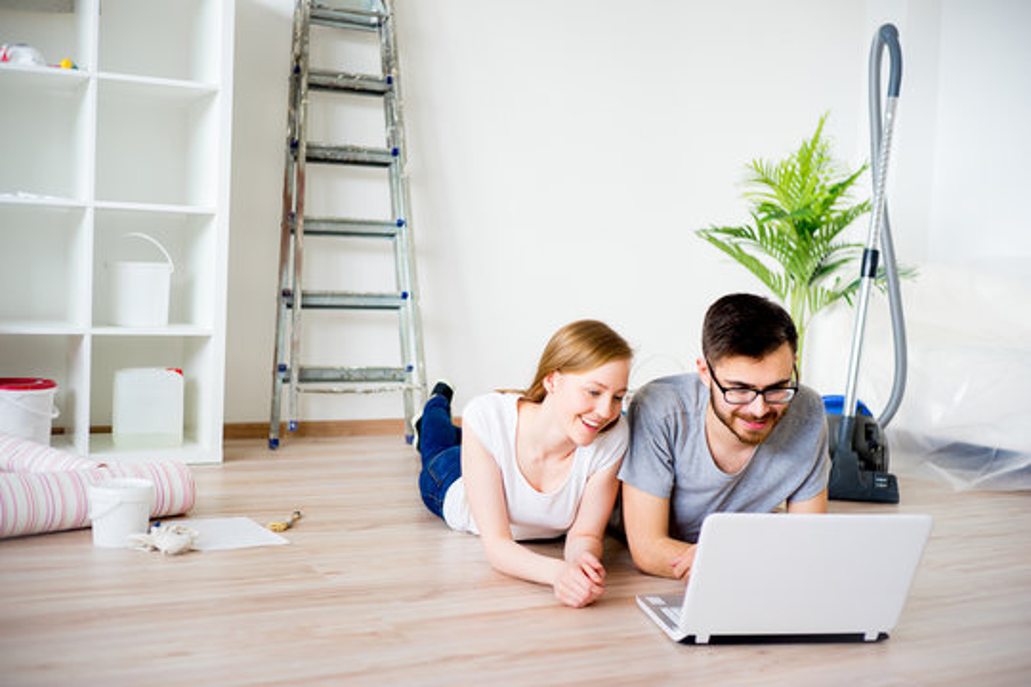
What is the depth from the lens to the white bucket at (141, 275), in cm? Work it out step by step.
Opposite edges: (141, 232), (141, 328)
Physical size across the line of sight ≈ 31.0 cm
Size in pixels = 328 - 232 = 96 px
Focal length ≈ 960 px
Depth = focal length * physical size / size in pixels = 960 * 31.0 / 96 = 310.0 cm
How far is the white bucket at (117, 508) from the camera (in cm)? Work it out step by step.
Opposite edges: (121, 477), (121, 548)
Physical size across the line of sight ≈ 15.3 cm
Size in pixels = 548 - 477 = 71 px
Depth = focal length * physical size / size in pixels = 960 * 15.3 / 71 = 206.9 cm
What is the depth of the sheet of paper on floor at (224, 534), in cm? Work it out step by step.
Opposite edges: (174, 521), (288, 542)
Physical size across the line of sight ≈ 26.9 cm
Size in pixels = sqrt((288 - 174)^2 + (542 - 521)^2) = 116 px
Depth = focal length * physical size / size in pixels = 960 * 26.9 / 116 = 222.6 cm
